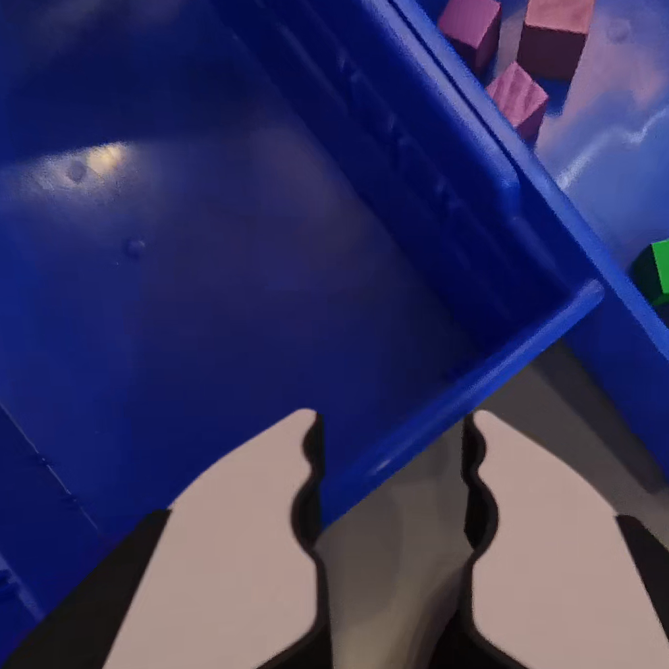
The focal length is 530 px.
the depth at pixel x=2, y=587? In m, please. 0.187
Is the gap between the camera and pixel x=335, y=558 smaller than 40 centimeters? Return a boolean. True
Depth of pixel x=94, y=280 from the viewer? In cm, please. 26.7
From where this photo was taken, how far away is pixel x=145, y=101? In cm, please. 28.1
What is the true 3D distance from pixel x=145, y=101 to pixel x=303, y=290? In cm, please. 11.4
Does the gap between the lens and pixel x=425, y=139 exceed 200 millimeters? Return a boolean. False
